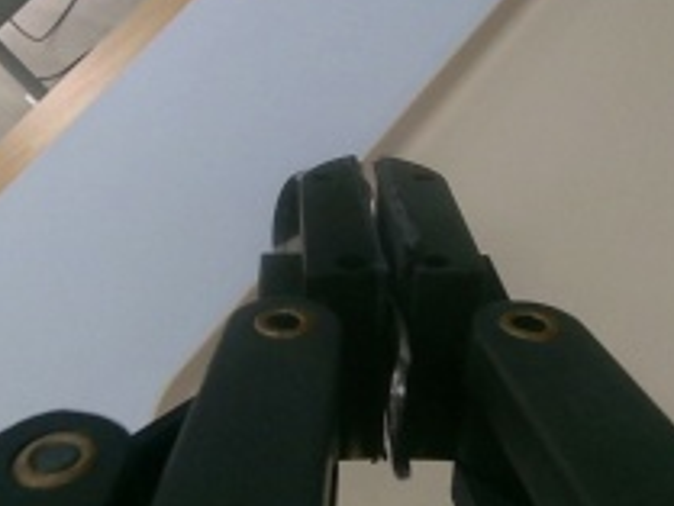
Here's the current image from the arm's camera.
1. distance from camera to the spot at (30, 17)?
around 2.520 metres
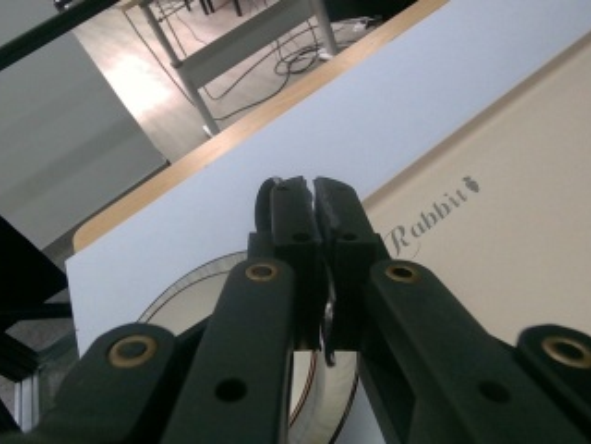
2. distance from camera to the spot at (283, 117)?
around 0.519 metres
